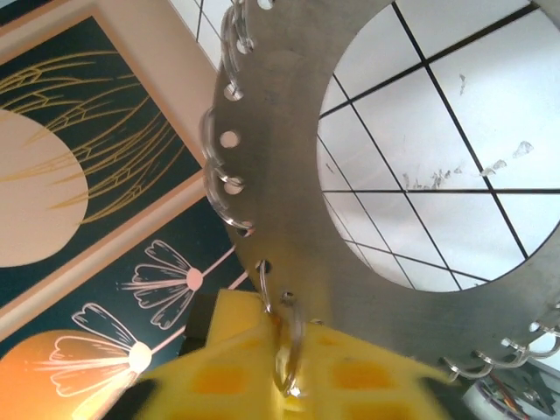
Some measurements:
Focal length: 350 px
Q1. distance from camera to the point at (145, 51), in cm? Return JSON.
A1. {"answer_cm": 59.5}

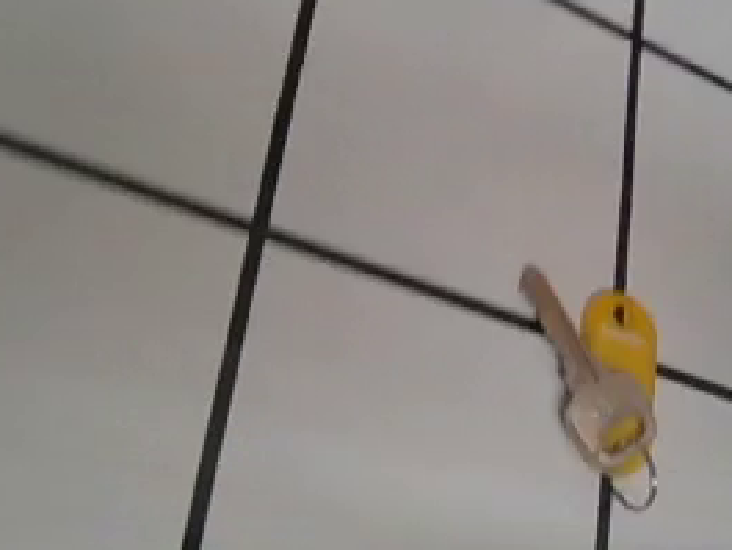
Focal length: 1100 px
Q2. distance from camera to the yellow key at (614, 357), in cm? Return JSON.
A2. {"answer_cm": 27.6}

